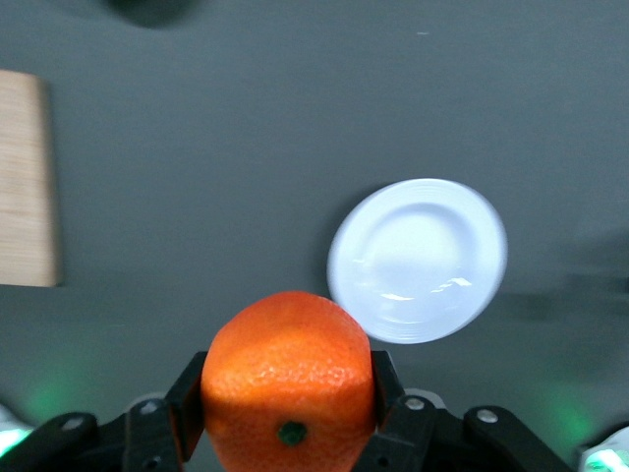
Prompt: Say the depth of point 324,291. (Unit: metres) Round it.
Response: Approximately 0.51 m.

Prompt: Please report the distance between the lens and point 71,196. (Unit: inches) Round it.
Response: I'd say 17 in.

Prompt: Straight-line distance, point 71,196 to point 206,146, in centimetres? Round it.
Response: Just about 17 cm.

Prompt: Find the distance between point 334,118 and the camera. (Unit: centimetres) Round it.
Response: Close to 44 cm.

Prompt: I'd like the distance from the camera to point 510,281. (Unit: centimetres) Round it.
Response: 53 cm from the camera.

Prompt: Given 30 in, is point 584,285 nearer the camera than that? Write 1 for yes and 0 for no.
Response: 1

